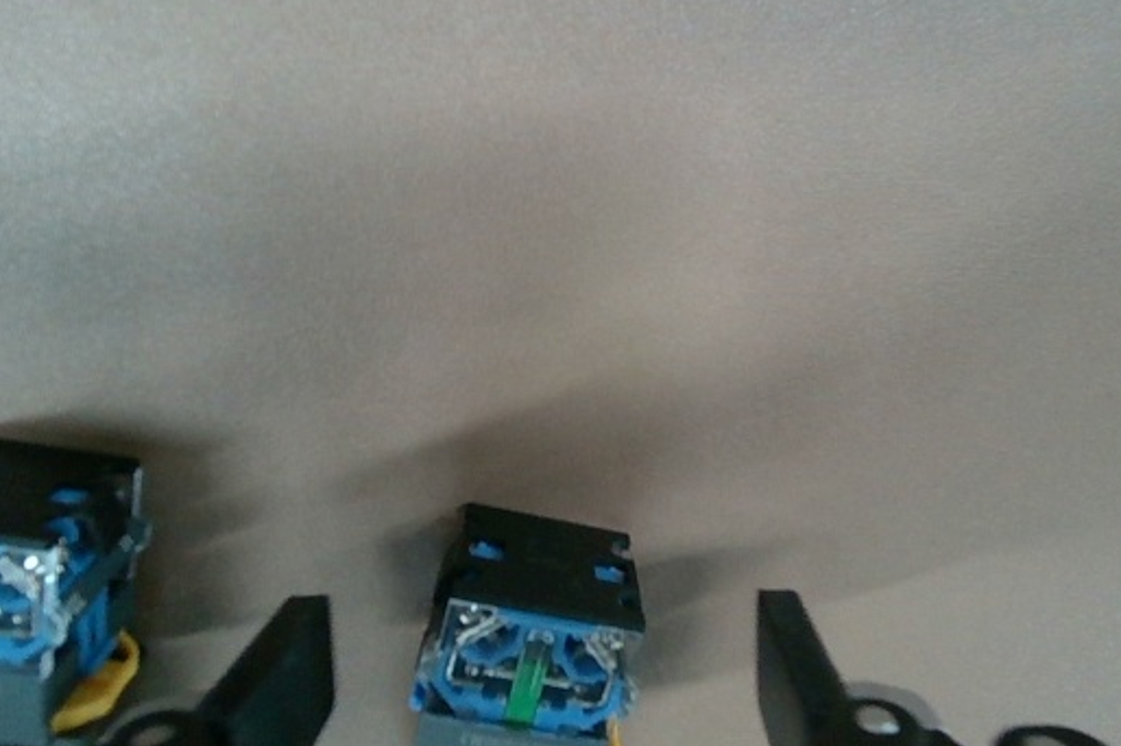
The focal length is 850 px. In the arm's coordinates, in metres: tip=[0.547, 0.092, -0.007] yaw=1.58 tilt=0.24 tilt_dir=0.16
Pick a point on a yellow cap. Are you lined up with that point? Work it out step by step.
Yellow cap: at (99, 686)
Spot straight below the gripper: (547, 621)
Offset right in the picture ≈ -0.077 m
Offset up in the picture ≈ 0.003 m
Picture right, in the arm's axes = (cos(yaw), sin(yaw)) = (cos(1.58), sin(1.58)) = (-0.009, 1.000)
Picture up, in the arm's axes = (-sin(yaw), cos(yaw)) = (-1.000, -0.009)
Move = offset right × picture right + offset up × picture up = -0.077 × (-0.009, 1.000) + 0.003 × (-1.000, -0.009) = (-0.002, -0.077) m
Goal = tip + move = (0.547, 0.092) + (-0.002, -0.077) = (0.545, 0.015) m
Distance to move = √((-0.002)² + (-0.077)²) = 0.077 m
Lined up (within 0.02 m)? 0.077 ≥ 0.02, so no
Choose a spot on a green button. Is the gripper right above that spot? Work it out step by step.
Green button: at (528, 668)
Spot straight below the gripper: (547, 621)
Offset right in the picture ≈ -0.002 m
Offset up in the picture ≈ 0.007 m (measured parallel to the ground, though from here the point appears below the landing spot)
Picture right, in the arm's axes = (cos(yaw), sin(yaw)) = (cos(1.58), sin(1.58)) = (-0.009, 1.000)
Picture up, in the arm's axes = (-sin(yaw), cos(yaw)) = (-1.000, -0.009)
Move = offset right × picture right + offset up × picture up = -0.002 × (-0.009, 1.000) + 0.007 × (-1.000, -0.009) = (-0.007, -0.002) m
Goal = tip + move = (0.547, 0.092) + (-0.007, -0.002) = (0.540, 0.090) m
Distance to move = √((-0.007)² + (-0.002)²) = 0.007 m
Lined up (within 0.02 m)? 0.007 < 0.02, so yes
